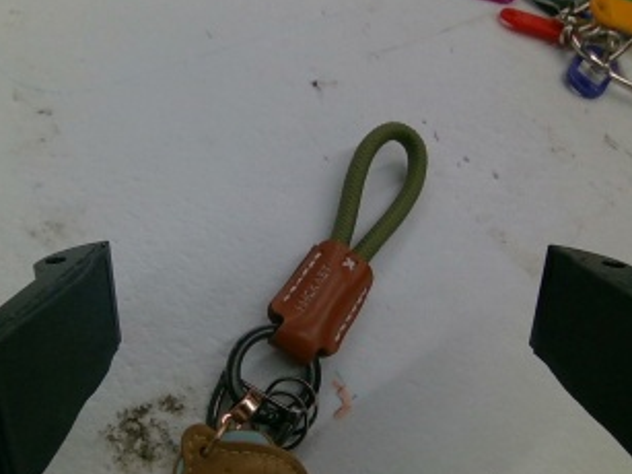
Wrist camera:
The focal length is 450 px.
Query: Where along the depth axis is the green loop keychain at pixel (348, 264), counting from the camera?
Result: 0.145 metres
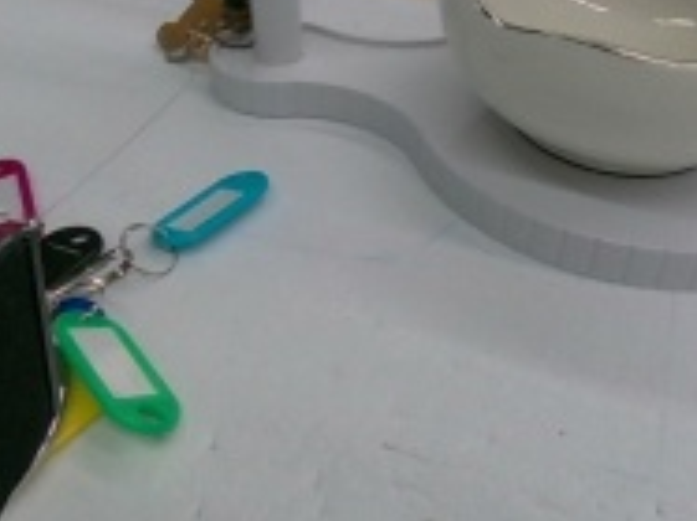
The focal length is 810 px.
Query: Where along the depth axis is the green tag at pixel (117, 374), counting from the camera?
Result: 0.209 metres
